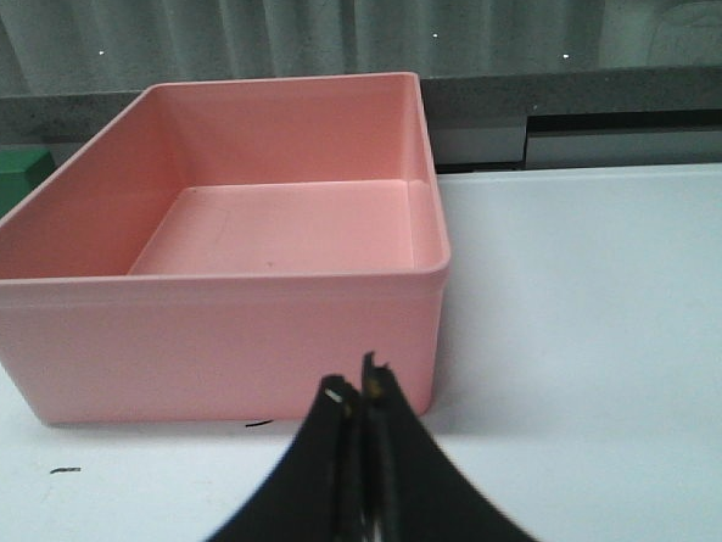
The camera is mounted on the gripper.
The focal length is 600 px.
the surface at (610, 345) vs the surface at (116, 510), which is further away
The surface at (610, 345)

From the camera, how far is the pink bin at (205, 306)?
0.278 m

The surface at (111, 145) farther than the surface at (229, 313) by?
0.163 m

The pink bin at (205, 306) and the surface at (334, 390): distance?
0.186 m

